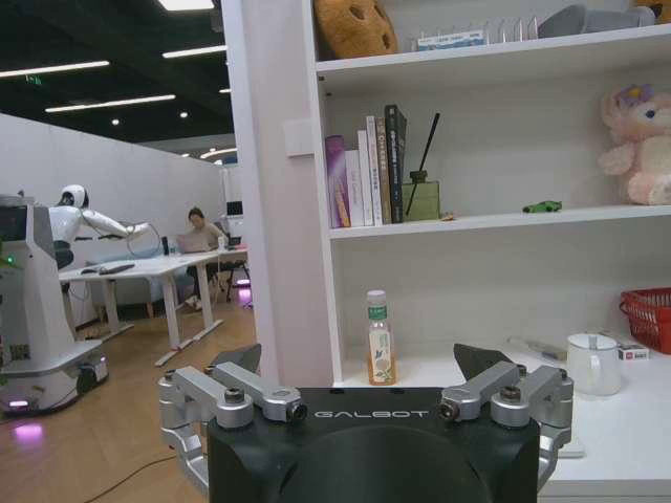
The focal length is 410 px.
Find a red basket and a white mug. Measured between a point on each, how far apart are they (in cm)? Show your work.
Red basket: pixel (646, 308), depth ≈ 95.5 cm
White mug: pixel (592, 364), depth ≈ 77.3 cm
Difference in the image plane ≈ 25.3 cm
Depth difference = 95.5 - 77.3 = 18.2 cm
Distance = √(difference in the image plane² + depth difference²) = √(25.3² + 18.2²) = 31.2 cm
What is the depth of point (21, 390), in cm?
248.8
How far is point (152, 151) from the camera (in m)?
5.704
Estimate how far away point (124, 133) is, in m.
6.238
